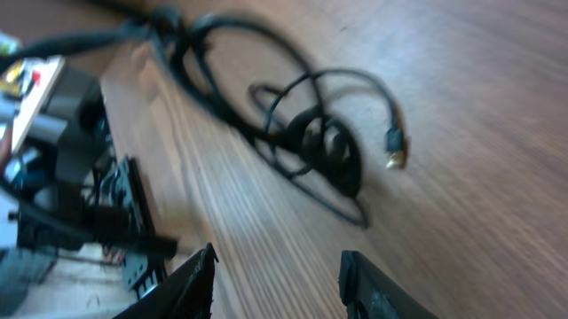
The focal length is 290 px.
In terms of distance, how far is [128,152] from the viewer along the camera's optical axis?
1.918 ft

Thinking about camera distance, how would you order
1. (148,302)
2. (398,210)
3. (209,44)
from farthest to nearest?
(209,44) → (398,210) → (148,302)

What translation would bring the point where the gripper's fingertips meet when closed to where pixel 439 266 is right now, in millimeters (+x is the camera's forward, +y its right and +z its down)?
(123, 121, 47)

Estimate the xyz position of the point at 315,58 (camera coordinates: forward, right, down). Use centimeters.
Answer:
(34.0, 4.1, -11.9)

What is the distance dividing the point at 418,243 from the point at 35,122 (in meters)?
2.603

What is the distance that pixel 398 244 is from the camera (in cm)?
23.8

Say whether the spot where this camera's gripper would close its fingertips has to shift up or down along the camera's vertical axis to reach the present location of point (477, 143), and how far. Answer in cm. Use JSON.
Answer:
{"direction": "up", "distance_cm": 4.7}

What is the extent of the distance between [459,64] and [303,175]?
0.175 meters

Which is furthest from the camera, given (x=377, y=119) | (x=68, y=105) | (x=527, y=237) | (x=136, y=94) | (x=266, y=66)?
(x=68, y=105)

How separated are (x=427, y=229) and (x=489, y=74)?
5.23 inches

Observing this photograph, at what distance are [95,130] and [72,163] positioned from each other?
409 millimetres

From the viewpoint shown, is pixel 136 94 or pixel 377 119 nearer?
pixel 377 119

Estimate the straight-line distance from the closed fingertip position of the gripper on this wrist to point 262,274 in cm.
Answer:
23.8

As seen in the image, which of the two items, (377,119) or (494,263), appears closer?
(494,263)

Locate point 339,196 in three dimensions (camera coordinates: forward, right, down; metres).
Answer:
(0.281, 0.057, 0.036)

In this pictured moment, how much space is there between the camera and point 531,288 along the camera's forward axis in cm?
18.5

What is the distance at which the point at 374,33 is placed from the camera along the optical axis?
300 millimetres

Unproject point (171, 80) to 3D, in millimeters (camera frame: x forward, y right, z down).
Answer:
(541, -206, -149)

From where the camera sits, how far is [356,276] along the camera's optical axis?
3.23 inches

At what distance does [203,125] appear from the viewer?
0.446 meters

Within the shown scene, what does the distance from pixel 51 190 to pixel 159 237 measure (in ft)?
0.493

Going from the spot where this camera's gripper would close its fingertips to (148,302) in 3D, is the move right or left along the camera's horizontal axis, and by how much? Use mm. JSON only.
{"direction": "left", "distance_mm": 28}

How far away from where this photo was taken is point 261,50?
0.404 metres

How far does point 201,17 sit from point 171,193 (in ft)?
1.078

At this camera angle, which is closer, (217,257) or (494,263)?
(494,263)

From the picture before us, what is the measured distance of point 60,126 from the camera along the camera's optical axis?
2123 mm

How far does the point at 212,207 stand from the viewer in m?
0.388
